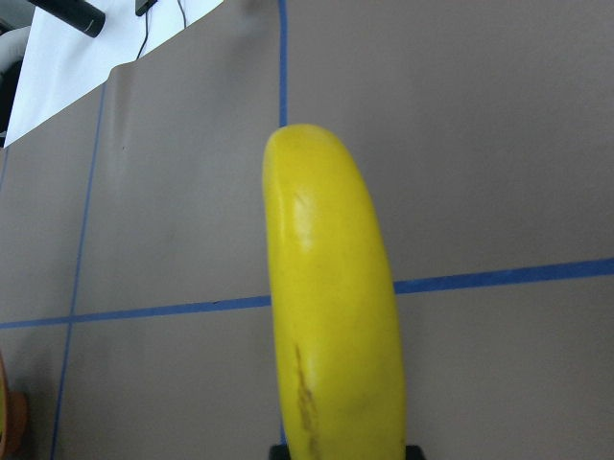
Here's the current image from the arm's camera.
Is it the spot at (104, 257) or the spot at (515, 275) that's closer to the camera? spot at (515, 275)
Please verify whether the lens is less than 20 centimetres from the spot at (354, 142). Reply YES or NO. NO.
From this vantage point, how far off is the spot at (87, 267)? I need it in cm. Digits only. 63.9
Of the spot at (214, 19) and the spot at (231, 344), is the latter farther from the camera? Reply YES or NO. NO.
